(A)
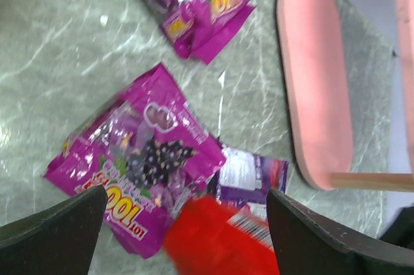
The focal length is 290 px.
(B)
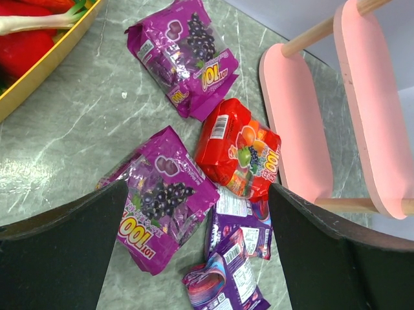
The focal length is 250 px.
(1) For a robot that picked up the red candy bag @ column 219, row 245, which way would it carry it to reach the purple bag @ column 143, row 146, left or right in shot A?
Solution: Left.
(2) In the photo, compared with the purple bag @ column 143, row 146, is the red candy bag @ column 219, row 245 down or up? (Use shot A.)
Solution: Down.
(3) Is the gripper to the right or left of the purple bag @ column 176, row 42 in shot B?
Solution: Right.
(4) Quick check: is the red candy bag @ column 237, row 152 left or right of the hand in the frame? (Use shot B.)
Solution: Right.
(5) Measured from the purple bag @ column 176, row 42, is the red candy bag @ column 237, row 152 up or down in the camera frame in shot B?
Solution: Down.
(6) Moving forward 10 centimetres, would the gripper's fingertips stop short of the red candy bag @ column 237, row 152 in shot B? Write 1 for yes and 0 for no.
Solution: 1
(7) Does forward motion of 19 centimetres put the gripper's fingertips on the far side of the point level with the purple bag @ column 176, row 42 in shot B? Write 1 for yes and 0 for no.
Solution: 0
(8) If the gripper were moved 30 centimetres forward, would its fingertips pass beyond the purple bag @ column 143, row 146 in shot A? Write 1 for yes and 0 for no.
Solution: 1
